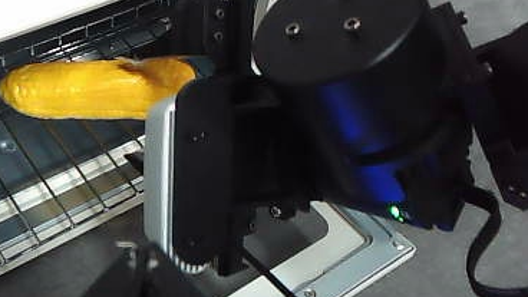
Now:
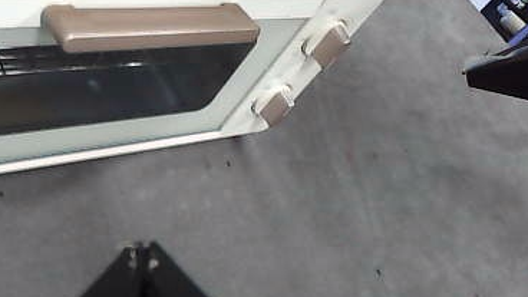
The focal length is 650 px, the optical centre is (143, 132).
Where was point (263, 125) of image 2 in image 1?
hidden
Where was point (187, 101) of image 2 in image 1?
hidden
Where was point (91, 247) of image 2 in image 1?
hidden
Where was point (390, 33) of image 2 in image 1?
out of view
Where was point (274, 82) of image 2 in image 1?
hidden
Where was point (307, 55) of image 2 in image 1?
out of view
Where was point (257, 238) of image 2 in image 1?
hidden
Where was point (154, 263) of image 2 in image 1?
on the gripper
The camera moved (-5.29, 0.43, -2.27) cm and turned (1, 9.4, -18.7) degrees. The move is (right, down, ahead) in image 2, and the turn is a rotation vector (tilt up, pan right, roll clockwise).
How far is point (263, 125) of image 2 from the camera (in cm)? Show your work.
Same point in image 1: hidden, so can't triangulate
Depth: about 58.2 cm
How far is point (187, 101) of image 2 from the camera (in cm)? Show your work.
Same point in image 1: hidden, so can't triangulate
Depth: about 49.1 cm
